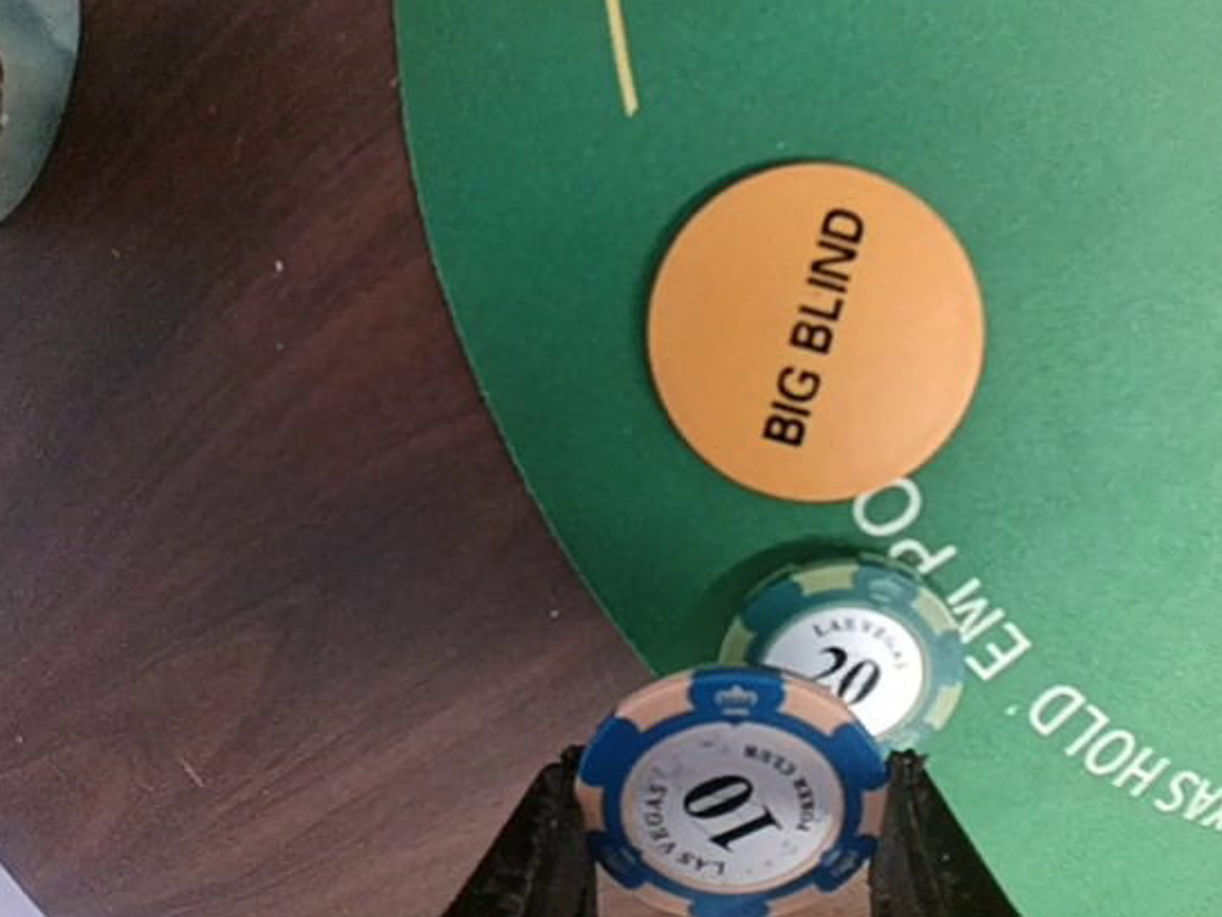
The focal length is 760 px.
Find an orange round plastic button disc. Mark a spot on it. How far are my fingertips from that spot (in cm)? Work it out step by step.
Where the fingertips would meet: at (732, 799), depth ≈ 9.3 cm
Orange round plastic button disc: at (817, 308), depth ≈ 10.5 cm
Forward = object depth - fingertip depth = 10.5 - 9.3 = 1.2 cm
Right of the fingertips ≈ 1.2 cm
Down from the fingertips ≈ -6.7 cm
Straight-line distance = √(forward² + right² + down²) = √(1.2² + 1.2² + (-6.7)²) = 6.9 cm
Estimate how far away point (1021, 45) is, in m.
0.099
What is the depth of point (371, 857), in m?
0.142
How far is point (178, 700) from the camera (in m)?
0.137
